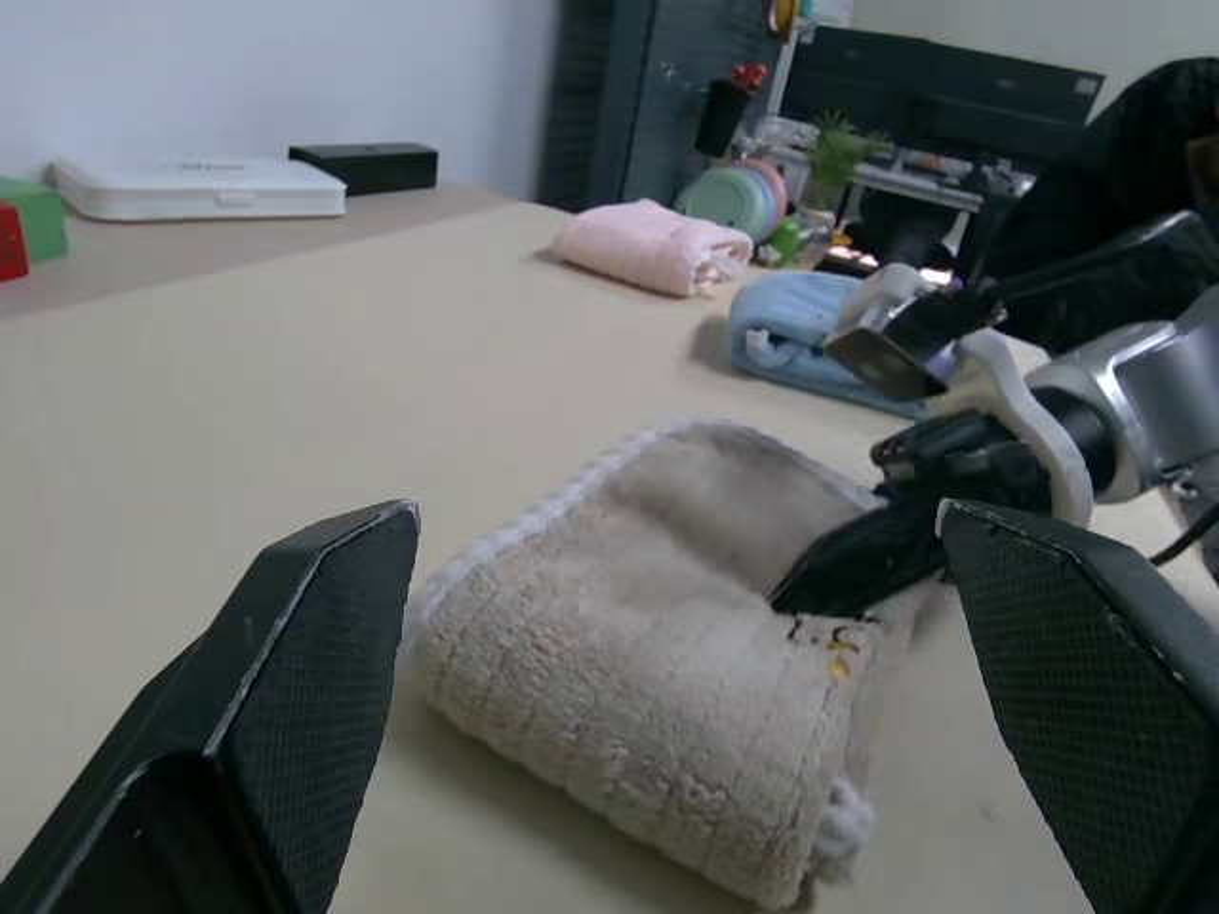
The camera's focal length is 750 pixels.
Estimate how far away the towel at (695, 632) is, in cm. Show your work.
Physical size: about 11.8 cm
Opposite edges: (509, 524), (873, 735)
Size in the image = sqrt((873 - 509)^2 + (735 - 524)^2) = 421 px
Depth = focal length * physical size / size in the image = 750 * 11.8 / 421 = 21.0 cm
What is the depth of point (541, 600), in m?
0.20
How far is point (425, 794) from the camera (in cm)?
17.5
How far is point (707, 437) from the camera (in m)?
0.30
